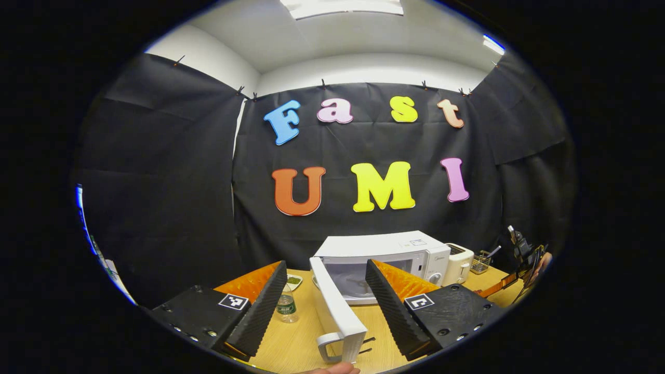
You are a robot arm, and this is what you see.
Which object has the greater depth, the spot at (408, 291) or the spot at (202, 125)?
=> The spot at (202, 125).
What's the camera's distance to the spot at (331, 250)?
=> 46.8 centimeters.
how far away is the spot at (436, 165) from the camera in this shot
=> 78.2 centimeters.
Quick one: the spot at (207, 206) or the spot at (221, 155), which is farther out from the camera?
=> The spot at (221, 155).
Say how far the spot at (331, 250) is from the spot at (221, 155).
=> 93.4 centimeters.
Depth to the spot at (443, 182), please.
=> 75.3 centimeters.
